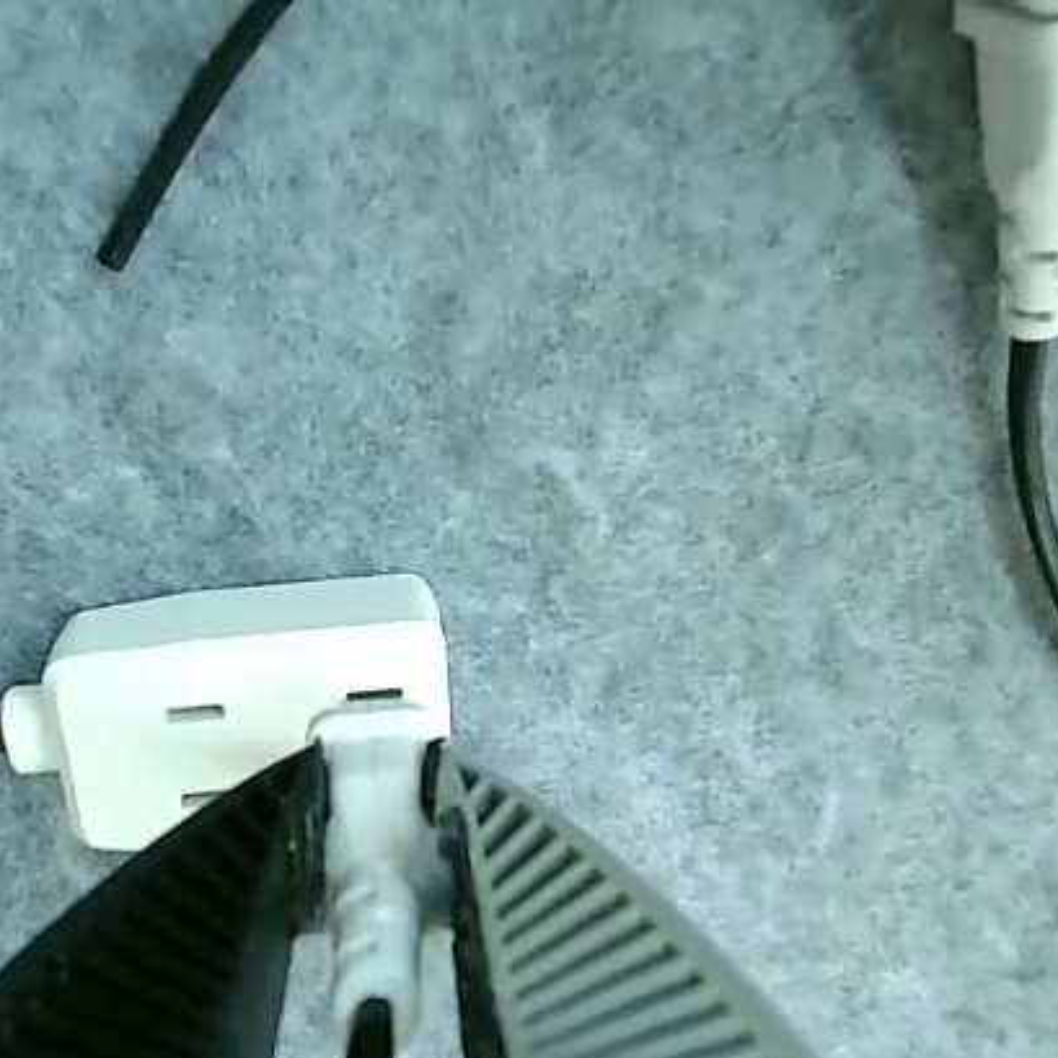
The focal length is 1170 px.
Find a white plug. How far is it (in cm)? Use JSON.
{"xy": [164, 699], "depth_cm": 14.8}
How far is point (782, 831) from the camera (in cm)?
17.9
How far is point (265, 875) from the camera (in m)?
0.11
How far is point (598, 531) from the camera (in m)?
0.16
